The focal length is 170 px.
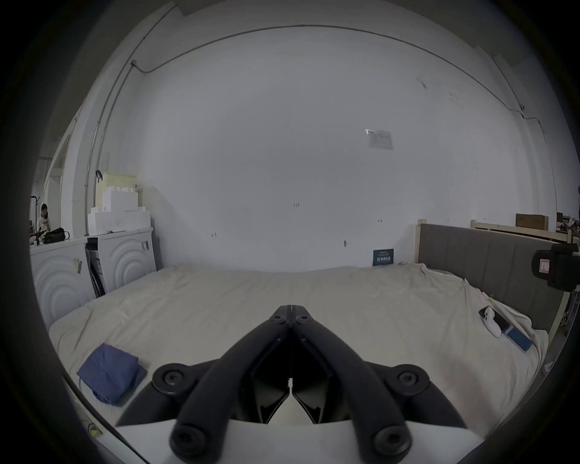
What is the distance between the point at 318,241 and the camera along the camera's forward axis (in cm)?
119.1

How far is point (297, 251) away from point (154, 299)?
3.104 ft

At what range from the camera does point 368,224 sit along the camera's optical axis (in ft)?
3.791

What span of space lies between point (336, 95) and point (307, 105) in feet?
0.856

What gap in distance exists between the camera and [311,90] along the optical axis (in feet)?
3.493

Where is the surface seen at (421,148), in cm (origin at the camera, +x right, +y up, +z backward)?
(110.0, 71.1, -104.7)

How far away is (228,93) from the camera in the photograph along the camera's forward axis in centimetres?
110.9

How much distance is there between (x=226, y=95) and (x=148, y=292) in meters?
1.601

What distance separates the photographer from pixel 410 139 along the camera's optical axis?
1.048 m

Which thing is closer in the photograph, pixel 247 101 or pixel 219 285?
pixel 219 285

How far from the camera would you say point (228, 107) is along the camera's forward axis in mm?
1124

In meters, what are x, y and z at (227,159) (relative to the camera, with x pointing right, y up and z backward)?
(-0.485, 0.560, -1.174)

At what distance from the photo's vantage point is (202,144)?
3.847 ft

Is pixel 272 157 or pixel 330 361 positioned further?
pixel 272 157

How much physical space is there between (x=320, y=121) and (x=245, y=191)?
0.776 m

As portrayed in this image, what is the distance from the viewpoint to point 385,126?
3.472 ft

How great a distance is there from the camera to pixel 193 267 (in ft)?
3.904

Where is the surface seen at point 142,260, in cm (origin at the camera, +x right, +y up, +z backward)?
(-118.1, -22.3, -101.8)

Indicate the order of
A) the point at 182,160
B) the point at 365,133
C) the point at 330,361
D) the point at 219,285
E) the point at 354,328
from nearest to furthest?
the point at 330,361 → the point at 354,328 → the point at 219,285 → the point at 365,133 → the point at 182,160

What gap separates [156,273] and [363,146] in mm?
1796

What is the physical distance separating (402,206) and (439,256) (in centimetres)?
48.6

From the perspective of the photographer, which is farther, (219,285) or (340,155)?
(340,155)

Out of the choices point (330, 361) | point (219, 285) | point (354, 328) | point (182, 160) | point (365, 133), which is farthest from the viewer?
point (182, 160)
